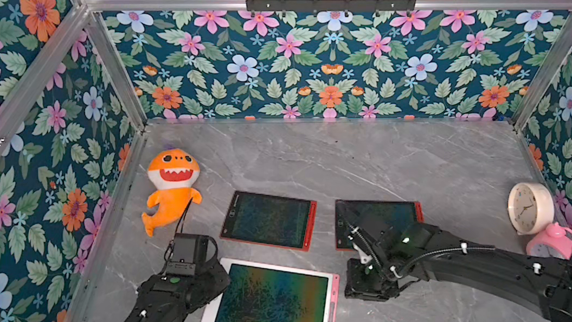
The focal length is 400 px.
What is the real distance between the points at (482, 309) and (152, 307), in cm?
68.6
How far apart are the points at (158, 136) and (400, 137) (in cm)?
73.5
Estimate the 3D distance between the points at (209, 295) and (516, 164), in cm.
89.5
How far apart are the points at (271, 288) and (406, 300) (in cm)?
30.3
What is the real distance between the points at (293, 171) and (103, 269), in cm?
52.4
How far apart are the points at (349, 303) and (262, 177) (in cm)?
40.8
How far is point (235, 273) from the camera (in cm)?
92.2
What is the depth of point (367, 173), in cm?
110.6
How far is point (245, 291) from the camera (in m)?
0.894
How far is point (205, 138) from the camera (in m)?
1.203
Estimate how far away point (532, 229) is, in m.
0.922
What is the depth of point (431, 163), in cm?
113.3
